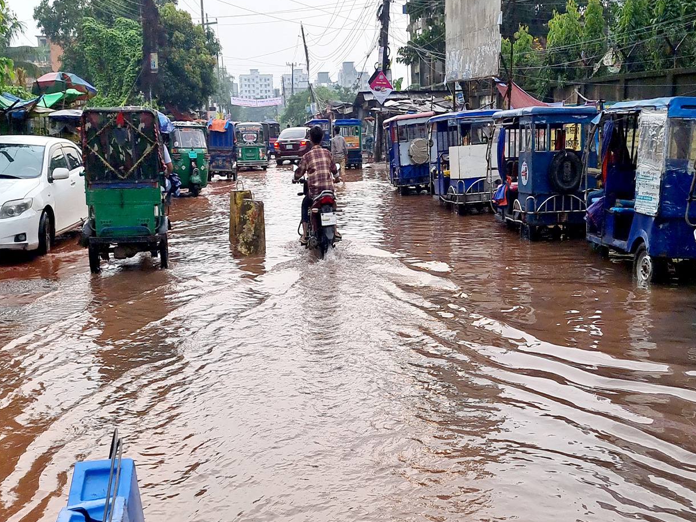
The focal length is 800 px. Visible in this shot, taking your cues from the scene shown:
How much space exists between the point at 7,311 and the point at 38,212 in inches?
135

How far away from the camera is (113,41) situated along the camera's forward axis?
44.4 metres

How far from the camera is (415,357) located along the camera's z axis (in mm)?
7074

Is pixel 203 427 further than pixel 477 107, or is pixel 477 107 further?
pixel 477 107

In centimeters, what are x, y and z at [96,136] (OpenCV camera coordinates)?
(-339, -168, 1124)

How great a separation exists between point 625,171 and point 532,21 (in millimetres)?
33819

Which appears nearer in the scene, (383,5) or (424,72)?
(383,5)

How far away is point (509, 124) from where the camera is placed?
1578cm

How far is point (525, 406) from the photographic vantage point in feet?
18.9

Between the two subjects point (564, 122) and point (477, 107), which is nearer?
point (564, 122)

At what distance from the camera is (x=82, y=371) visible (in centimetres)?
692

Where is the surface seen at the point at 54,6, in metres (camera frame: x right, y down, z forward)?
(-18.45, -16.09, 52.75)

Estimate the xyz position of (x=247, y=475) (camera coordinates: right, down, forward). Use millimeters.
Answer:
(-586, 1260, 4782)

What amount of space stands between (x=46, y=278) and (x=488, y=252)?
6632 millimetres

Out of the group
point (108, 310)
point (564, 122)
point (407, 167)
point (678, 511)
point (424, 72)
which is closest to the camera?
point (678, 511)

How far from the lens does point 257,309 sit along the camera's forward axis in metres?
9.09

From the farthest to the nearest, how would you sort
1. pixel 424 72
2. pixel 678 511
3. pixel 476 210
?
pixel 424 72
pixel 476 210
pixel 678 511

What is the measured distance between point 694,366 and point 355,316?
3572 mm

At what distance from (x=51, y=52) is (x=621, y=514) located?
246 ft

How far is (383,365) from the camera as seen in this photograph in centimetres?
686

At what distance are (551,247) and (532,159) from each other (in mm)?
1653

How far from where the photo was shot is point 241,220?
12668mm

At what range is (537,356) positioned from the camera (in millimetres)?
6948
